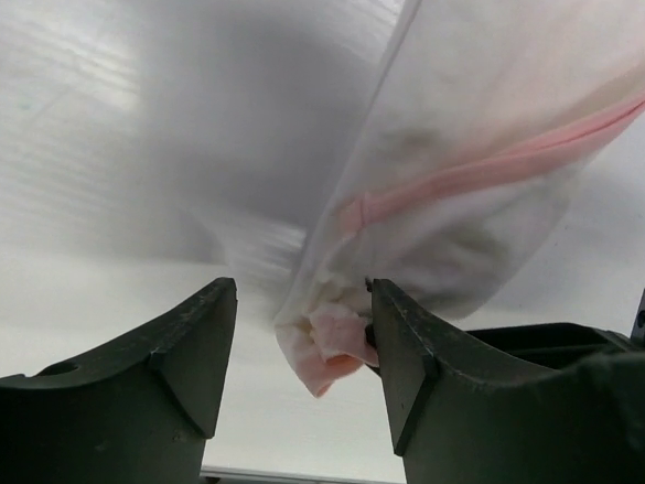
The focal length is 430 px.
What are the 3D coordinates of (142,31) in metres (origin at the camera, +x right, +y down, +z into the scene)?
(-0.049, -0.057, 0.115)

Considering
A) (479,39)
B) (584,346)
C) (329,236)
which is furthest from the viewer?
(329,236)

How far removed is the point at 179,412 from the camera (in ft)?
0.305

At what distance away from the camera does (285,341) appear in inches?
7.00

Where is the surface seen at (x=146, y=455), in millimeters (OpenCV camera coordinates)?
(-31, 38, 76)

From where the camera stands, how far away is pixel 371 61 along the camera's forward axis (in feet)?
0.427

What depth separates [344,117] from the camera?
0.455 ft

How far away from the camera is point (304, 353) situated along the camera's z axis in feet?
0.578

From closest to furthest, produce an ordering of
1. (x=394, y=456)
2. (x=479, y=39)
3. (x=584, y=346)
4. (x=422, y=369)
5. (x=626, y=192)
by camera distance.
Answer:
(x=422, y=369), (x=584, y=346), (x=479, y=39), (x=626, y=192), (x=394, y=456)

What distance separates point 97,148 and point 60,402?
0.099 metres

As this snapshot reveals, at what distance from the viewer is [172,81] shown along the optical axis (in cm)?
12.3

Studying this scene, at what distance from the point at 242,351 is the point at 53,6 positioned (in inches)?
5.46

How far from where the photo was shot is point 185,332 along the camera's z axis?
0.097 m

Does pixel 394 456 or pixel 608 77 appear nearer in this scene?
pixel 608 77

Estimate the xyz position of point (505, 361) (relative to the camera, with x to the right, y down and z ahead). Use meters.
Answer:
(0.033, 0.021, 0.078)

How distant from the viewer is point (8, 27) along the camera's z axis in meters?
0.109

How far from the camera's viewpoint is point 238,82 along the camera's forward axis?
127mm

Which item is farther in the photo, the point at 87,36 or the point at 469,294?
the point at 469,294

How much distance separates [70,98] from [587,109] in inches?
6.56

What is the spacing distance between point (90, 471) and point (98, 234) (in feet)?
0.329

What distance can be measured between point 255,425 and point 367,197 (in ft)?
0.452

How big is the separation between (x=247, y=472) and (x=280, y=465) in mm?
19

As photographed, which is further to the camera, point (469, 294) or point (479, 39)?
point (469, 294)
